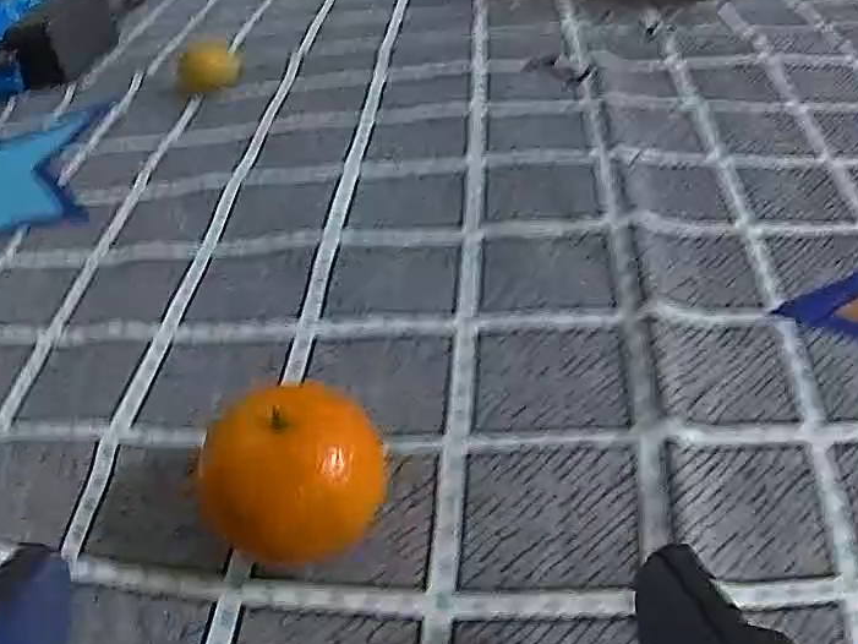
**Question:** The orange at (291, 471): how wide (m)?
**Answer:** 0.036m

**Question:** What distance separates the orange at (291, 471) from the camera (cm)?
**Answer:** 13.5cm

